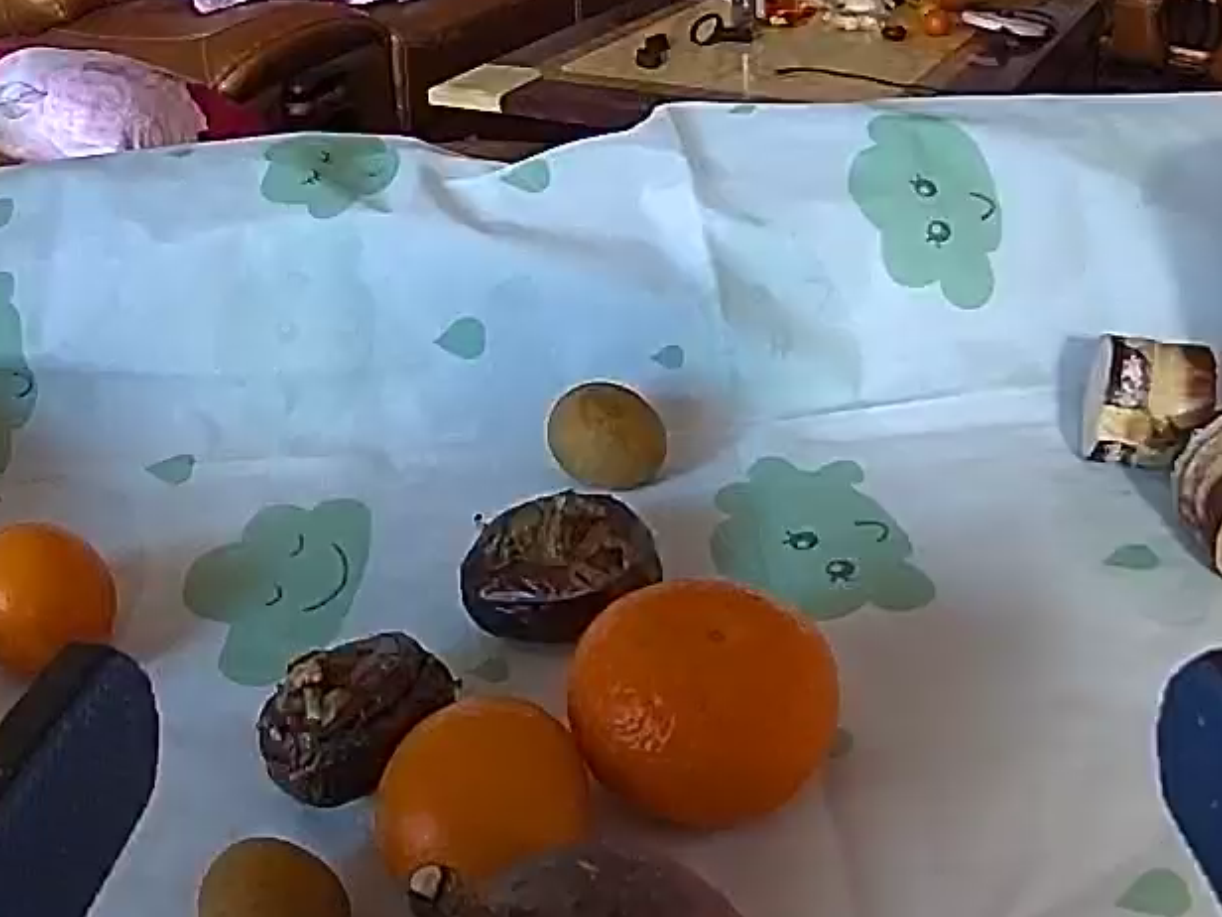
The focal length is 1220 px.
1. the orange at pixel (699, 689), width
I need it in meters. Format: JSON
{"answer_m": 0.047}
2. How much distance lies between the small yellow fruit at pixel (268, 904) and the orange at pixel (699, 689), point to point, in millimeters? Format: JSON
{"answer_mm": 81}
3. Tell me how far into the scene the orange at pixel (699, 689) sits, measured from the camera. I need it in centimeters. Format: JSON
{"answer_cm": 19.8}
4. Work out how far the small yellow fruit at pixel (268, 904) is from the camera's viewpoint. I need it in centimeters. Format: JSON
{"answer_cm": 17.4}
